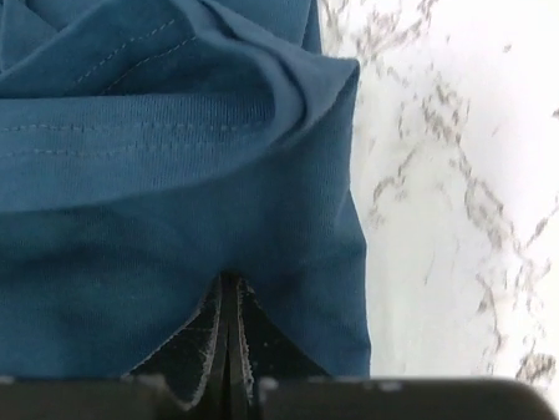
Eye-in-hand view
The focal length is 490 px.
Estimate the extra distance from the camera to the point at (x=416, y=182) compared with the point at (x=65, y=385). No need to be exact. Answer in a sentence.
That's about 129 millimeters.
Say the depth of the point at (x=56, y=177). No need to be exact. Tell me briefly.
120 millimeters or so.
I want to know how far the point at (x=306, y=170) is from the camera. No need to be exact. Tell me briefly.
About 136 millimeters.
Measure how far the point at (x=362, y=167) and the point at (x=496, y=51) are from each other. No need to be exact. Tell me briefly.
roughly 58 millimeters
distance camera the point at (x=362, y=167)
No need to be exact. Answer in a sentence.
It's roughly 161 millimeters from the lens.
Depth estimate for the point at (x=412, y=248), please. No need to be exact. Tell me briefly.
Around 161 millimeters.
In this picture, how far from the camera is the point at (x=496, y=51)? No need to be exact. Answer in a sentence.
Its depth is about 165 millimeters.
